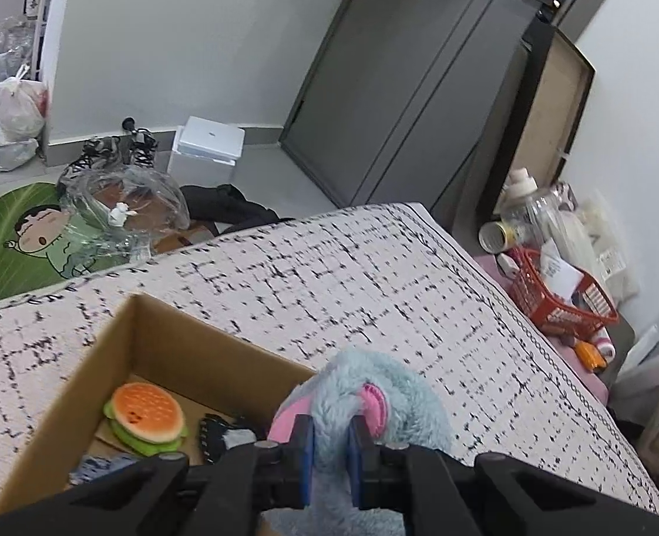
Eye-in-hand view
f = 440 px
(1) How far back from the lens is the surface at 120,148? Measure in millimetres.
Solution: Roughly 1125mm from the viewpoint.
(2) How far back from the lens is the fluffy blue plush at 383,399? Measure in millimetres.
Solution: Roughly 153mm from the viewpoint.
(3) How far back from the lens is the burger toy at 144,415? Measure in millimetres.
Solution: Roughly 275mm from the viewpoint.
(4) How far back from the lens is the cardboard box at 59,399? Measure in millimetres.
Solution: Roughly 206mm from the viewpoint.
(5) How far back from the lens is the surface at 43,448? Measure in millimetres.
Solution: Roughly 192mm from the viewpoint.
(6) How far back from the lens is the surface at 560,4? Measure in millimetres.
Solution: Roughly 861mm from the viewpoint.
